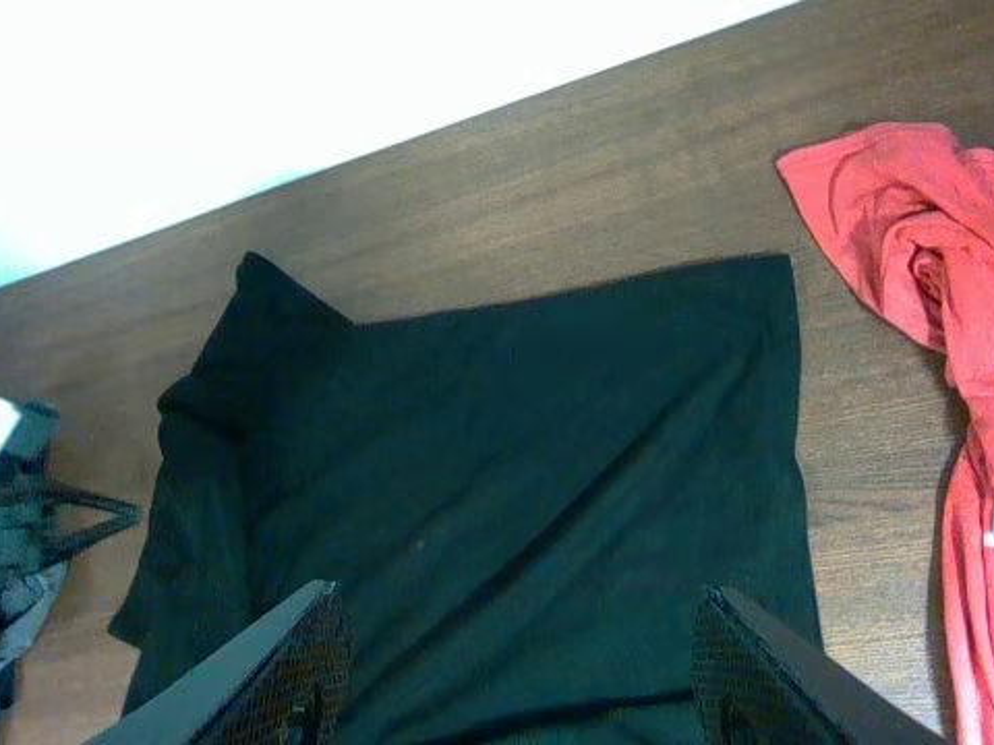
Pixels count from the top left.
Would the fingertips end up beyond the black fabric at (512, 464) if the gripper moved forward exactly 0.87 meters? Answer yes or no.
Yes.
Seen from the wrist camera, is moving the red garment at (990, 251) toward the black fabric at (512, 464) a move to the right or to the left?
Left.
fingertips short of the red garment at (990, 251) after moving the gripper 0.1 meters forward? Answer yes or no.
Yes.
With respect to the picture, does the red garment at (990, 251) head down or up to reach the black fabric at (512, 464)?
Down.
